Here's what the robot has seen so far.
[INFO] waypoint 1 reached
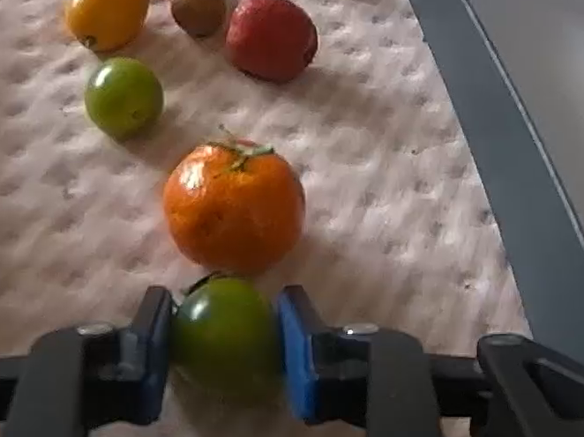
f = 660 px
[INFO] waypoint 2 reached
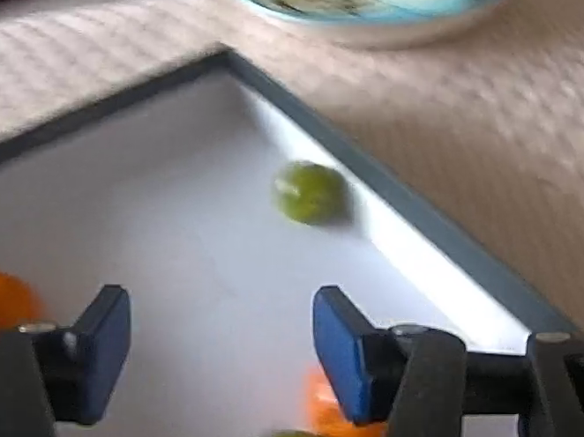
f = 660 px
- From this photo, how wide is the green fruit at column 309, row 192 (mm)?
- 33 mm.
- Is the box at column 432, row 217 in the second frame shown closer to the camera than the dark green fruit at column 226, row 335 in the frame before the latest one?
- Nope.
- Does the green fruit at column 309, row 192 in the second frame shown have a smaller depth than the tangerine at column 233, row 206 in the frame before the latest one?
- Nope.
